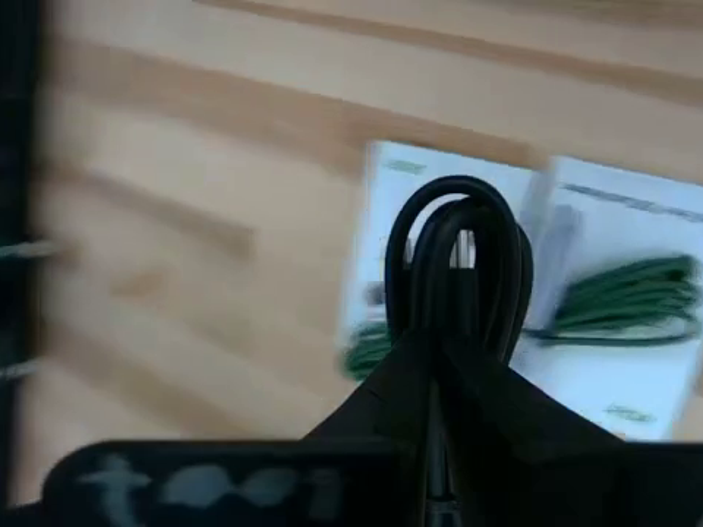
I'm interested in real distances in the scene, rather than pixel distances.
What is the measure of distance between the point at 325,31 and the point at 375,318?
16.3cm

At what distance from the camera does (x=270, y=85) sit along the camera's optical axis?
29.0 centimetres

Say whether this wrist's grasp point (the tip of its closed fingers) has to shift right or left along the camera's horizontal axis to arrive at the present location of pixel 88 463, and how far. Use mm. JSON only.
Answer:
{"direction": "left", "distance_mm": 40}

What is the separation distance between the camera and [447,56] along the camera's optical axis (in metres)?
0.24

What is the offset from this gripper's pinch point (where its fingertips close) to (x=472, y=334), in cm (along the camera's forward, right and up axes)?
(0.2, 0.9, 0.3)

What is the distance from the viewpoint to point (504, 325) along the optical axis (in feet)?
0.37

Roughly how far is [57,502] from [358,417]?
3.6 centimetres

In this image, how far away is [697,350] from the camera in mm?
188

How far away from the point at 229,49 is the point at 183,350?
20.5 cm

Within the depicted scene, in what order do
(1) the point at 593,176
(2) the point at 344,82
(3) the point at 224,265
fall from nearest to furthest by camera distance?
(1) the point at 593,176 → (2) the point at 344,82 → (3) the point at 224,265

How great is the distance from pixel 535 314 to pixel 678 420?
3.33 inches

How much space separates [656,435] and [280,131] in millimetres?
255

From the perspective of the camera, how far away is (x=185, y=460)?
37 millimetres

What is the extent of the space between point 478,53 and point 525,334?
14.1 centimetres

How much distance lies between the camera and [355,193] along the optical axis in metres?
0.27

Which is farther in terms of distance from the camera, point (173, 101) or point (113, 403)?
point (113, 403)

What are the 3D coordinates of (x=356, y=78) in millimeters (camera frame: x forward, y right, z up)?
(264, 3, 102)

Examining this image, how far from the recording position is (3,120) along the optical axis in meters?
0.37

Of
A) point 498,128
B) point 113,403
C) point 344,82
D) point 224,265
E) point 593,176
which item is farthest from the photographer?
point 113,403

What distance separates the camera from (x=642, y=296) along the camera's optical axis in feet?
0.62

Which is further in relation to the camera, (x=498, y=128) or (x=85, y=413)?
(x=85, y=413)

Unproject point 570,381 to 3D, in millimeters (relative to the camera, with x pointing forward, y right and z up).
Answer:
(213, 103, -55)

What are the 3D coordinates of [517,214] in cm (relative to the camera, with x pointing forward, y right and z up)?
(21.6, 7.8, 2.3)

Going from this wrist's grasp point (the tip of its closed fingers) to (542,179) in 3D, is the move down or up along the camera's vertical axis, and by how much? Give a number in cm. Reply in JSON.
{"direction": "up", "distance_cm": 5.9}

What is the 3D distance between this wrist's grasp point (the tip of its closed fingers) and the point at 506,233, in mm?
33

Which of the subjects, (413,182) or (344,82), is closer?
(413,182)

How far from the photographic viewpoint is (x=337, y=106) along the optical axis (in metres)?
0.27
